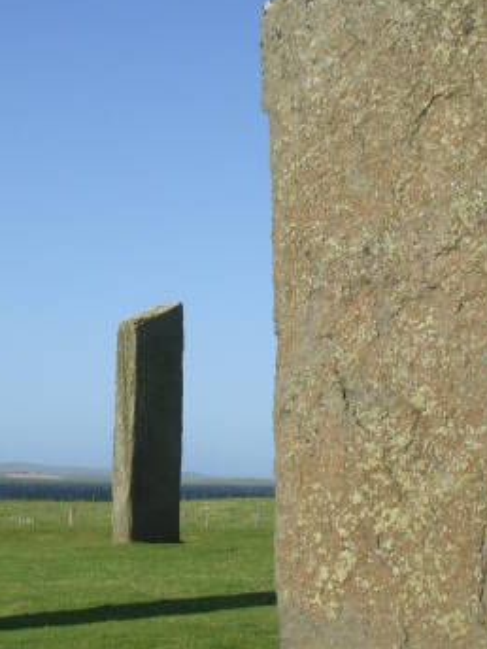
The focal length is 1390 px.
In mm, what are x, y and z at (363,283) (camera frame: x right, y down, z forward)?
(766, -260, 8862)

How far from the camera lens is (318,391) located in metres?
8.98

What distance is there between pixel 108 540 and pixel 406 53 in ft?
66.9

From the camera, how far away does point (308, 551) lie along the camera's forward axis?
893cm

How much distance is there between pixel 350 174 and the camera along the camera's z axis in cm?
898

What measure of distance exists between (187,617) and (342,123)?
29.0ft

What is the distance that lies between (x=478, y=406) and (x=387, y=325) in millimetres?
784

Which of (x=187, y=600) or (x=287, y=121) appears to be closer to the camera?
(x=287, y=121)

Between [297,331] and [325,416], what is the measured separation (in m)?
0.60

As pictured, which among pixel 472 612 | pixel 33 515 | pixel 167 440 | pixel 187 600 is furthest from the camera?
pixel 33 515

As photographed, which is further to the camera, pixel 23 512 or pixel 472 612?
pixel 23 512

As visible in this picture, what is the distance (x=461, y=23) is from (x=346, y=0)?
884mm

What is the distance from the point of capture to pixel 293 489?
29.7 feet

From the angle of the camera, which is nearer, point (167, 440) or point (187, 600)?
point (187, 600)

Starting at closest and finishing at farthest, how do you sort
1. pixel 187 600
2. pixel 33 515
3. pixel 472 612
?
pixel 472 612
pixel 187 600
pixel 33 515

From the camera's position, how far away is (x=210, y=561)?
75.7 ft

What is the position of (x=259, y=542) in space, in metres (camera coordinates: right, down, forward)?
(0.31, 4.16, 26.63)

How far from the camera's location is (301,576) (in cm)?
894

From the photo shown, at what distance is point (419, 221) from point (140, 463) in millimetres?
19004

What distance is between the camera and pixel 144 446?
27349 millimetres

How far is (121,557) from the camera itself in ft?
78.3

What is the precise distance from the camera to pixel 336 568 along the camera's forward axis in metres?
8.80

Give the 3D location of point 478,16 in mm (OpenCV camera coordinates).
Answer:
(1454, -1909, 8546)
